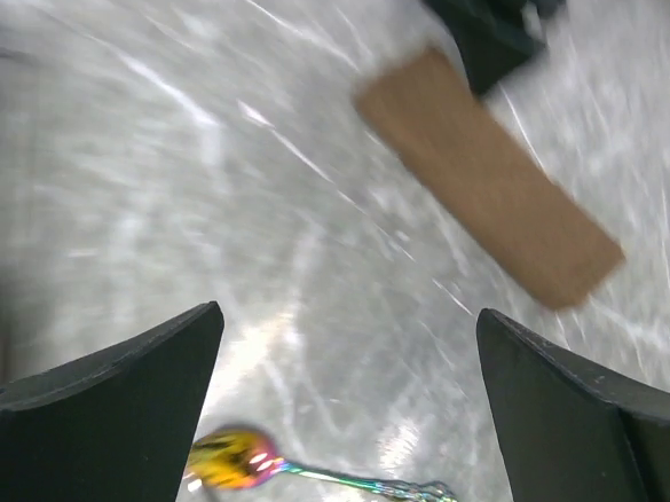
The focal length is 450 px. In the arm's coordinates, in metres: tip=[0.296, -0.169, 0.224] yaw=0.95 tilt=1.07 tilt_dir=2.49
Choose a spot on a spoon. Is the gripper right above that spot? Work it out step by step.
Spoon: at (310, 472)
Spot straight below the gripper: (342, 333)
Offset right in the picture ≈ -0.021 m
Offset up in the picture ≈ -0.106 m
Picture right, in the arm's axes = (cos(yaw), sin(yaw)) = (cos(0.95), sin(0.95)) = (0.582, 0.813)
Picture up, in the arm's axes = (-sin(yaw), cos(yaw)) = (-0.813, 0.582)
Move = offset right * picture right + offset up * picture up = -0.021 * (0.582, 0.813) + (-0.106) * (-0.813, 0.582) = (0.074, -0.079) m
Goal = tip + move = (0.296, -0.169) + (0.074, -0.079) = (0.370, -0.248) m
Distance to move = sqrt(0.074^2 + (-0.079)^2) = 0.108 m
Lined up (within 0.02 m)? 0.108 >= 0.02, so no
